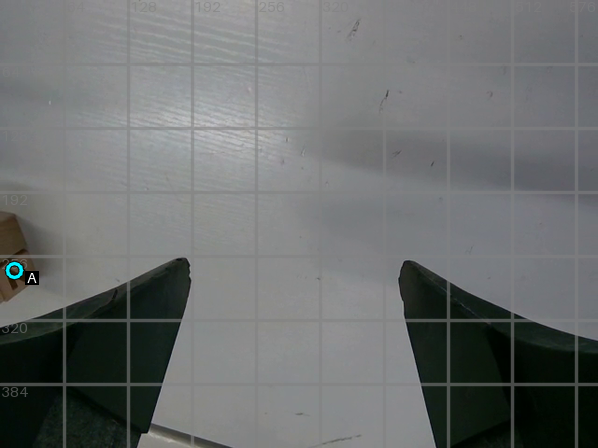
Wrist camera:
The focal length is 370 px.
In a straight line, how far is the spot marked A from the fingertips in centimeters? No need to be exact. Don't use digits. Twenty-six centimetres.
